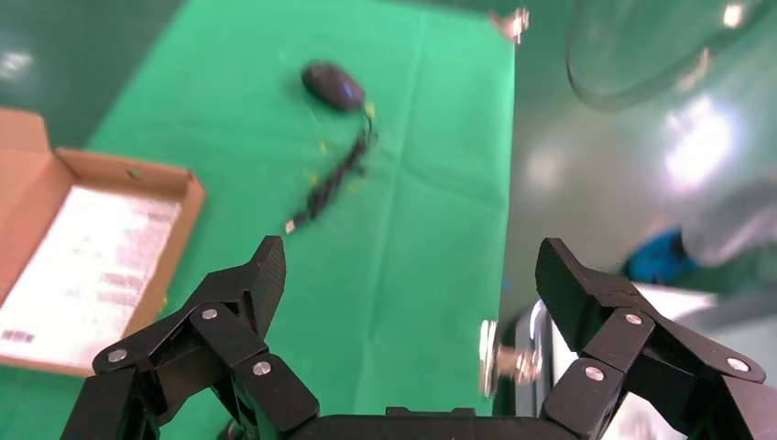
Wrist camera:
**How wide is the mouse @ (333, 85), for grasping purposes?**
To fit around the mouse @ (333, 85), the fingers should spread 5.7 centimeters.

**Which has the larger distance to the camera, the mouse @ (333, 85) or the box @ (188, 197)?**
Comparing how far the mouse @ (333, 85) and the box @ (188, 197) are from the camera, the farther is the mouse.

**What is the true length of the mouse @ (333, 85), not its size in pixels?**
Along its longest axis, the mouse @ (333, 85) measures 10.3 centimeters.

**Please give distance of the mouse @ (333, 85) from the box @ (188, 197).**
The mouse @ (333, 85) and the box @ (188, 197) are 25.7 centimeters apart.

